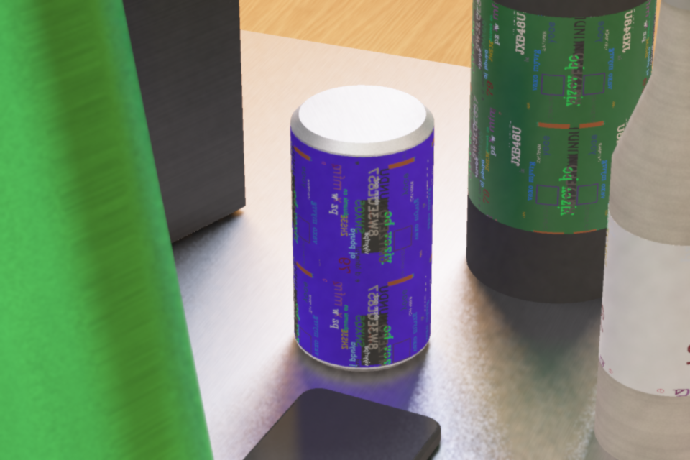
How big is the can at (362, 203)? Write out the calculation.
Actual size ≈ 13.4 cm
Endpoints: (362, 85), (362, 371)
Size in the image = 371 - 85 = 286 px
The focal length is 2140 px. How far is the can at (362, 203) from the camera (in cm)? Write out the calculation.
Depth = focal length · actual size / size in the image = 2140 · 13.4 / 286 = 100.3 cm
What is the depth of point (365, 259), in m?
0.976
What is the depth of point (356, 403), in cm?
97.4
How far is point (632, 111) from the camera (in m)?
1.025
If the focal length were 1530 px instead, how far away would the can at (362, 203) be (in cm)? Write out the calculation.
Depth = focal length · actual size / size in the image = 1530 · 13.4 / 286 = 71.7 cm
